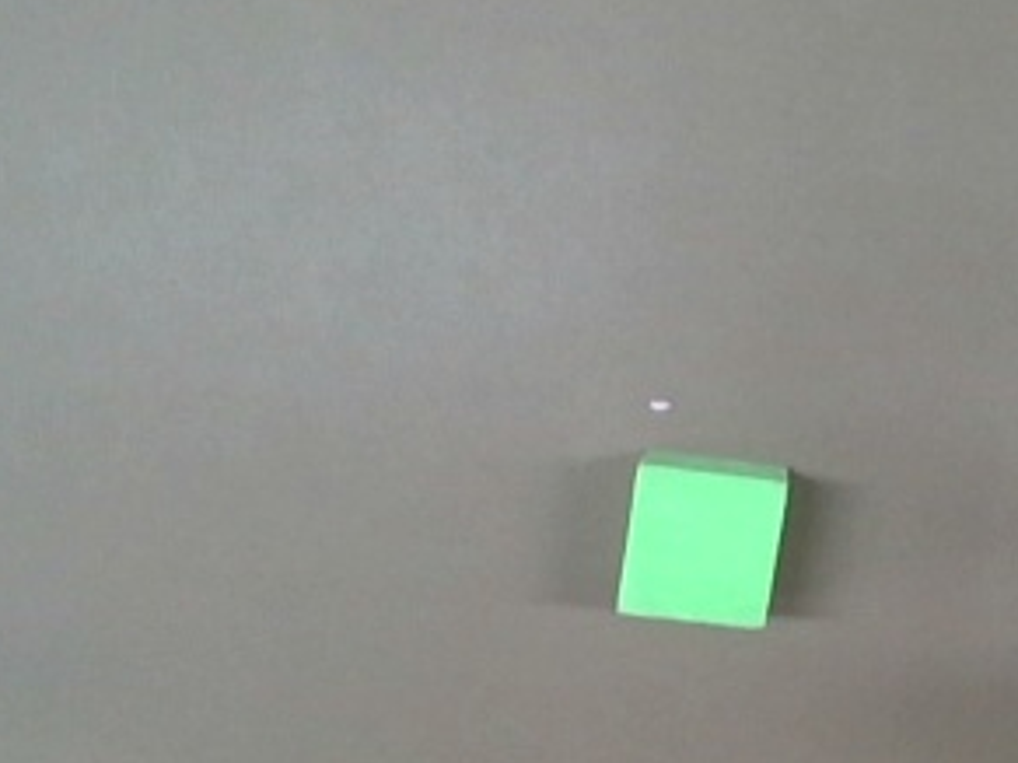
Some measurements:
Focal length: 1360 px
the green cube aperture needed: 5.9 cm.
